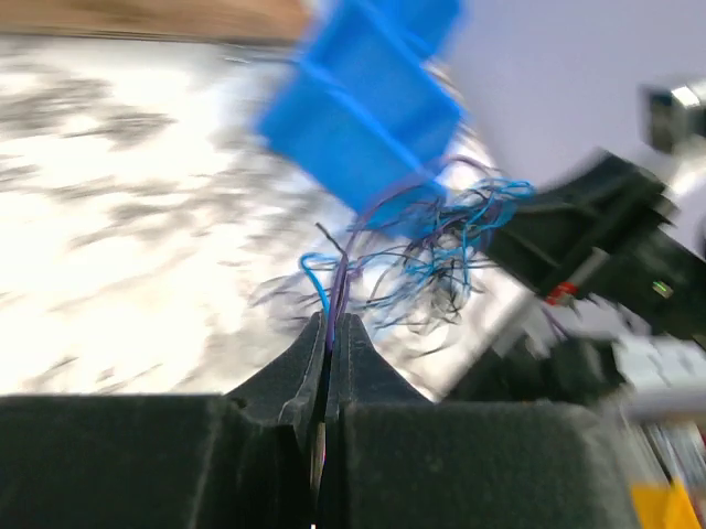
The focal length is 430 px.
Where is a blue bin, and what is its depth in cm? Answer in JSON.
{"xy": [361, 116], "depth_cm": 38.4}
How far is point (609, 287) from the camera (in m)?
0.284
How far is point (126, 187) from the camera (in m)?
0.342
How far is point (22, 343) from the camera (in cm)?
27.0
